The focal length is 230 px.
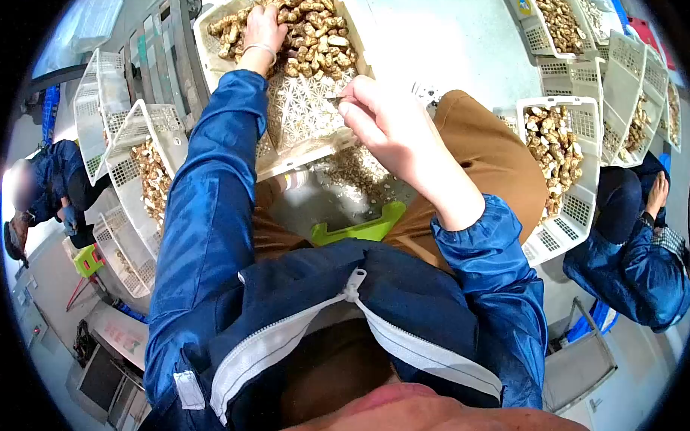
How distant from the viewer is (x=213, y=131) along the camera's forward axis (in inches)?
9.61

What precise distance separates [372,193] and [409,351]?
72.2cm

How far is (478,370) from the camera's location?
89mm

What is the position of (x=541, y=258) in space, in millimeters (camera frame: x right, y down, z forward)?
(588, 129, 497)

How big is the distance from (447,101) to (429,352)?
0.53m

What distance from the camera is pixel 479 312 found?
21.7cm

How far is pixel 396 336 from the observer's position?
11.1 cm

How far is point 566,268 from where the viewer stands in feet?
2.11

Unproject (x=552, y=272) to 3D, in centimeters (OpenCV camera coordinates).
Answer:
(111.5, 31.1, 84.1)

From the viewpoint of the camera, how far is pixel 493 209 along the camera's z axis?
210 mm

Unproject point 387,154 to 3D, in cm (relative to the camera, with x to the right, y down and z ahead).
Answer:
(3.7, -5.4, 19.7)

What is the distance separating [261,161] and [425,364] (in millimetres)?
551

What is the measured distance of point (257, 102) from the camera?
0.30m

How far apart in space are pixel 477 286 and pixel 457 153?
0.22 metres

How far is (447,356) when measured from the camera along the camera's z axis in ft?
0.31

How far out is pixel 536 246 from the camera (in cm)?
53.5
